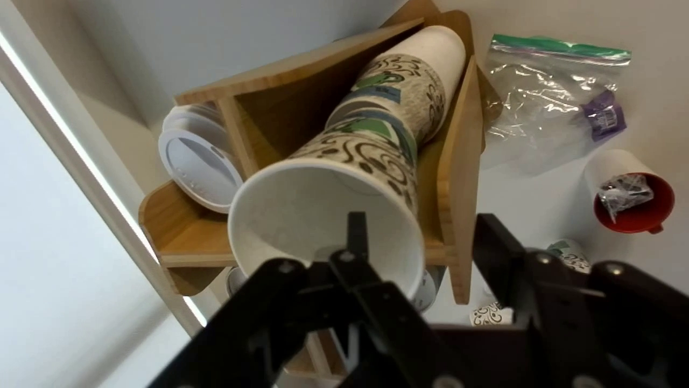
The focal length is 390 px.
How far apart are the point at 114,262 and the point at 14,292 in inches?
6.48

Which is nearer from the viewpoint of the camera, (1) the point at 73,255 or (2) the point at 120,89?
(1) the point at 73,255

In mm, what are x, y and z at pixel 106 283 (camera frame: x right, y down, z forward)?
(-474, 173, 776)

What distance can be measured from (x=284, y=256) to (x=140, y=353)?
2.488 ft

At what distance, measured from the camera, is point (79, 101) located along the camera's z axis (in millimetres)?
733

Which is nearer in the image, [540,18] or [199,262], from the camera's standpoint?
[199,262]

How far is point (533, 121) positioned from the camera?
58.7cm

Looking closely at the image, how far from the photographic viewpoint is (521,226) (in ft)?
2.216

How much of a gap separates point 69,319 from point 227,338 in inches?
31.76

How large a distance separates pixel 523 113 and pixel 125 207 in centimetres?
77.6

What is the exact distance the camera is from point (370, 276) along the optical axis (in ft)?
0.370

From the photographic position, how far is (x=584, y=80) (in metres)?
0.546

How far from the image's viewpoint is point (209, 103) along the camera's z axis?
0.245m

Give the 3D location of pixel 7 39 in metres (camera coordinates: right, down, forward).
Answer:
(-0.620, -0.283, 0.721)

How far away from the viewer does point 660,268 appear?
63.8cm

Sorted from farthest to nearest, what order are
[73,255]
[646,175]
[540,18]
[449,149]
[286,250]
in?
1. [73,255]
2. [540,18]
3. [646,175]
4. [449,149]
5. [286,250]

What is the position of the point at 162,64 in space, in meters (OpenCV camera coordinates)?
(-0.363, -0.255, 0.772)

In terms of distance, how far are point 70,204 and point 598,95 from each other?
0.921 meters

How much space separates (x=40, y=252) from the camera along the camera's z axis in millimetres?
703

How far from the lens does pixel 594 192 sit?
53.7 cm

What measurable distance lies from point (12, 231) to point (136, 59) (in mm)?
383

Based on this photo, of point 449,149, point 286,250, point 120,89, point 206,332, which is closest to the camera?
point 206,332
